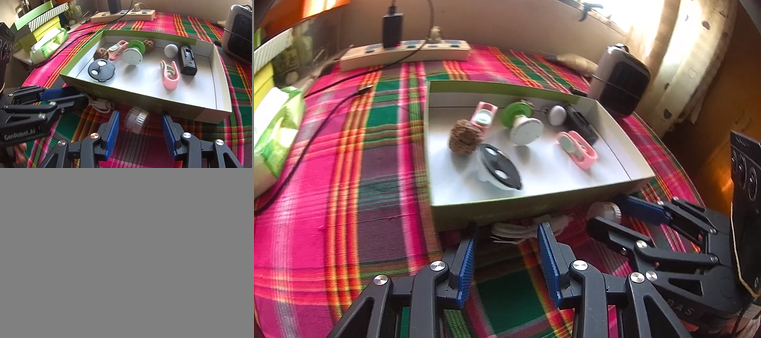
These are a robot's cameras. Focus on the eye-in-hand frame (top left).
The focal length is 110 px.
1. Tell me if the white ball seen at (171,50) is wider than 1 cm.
Yes
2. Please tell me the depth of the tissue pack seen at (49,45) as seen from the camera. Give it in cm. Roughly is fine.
24 cm
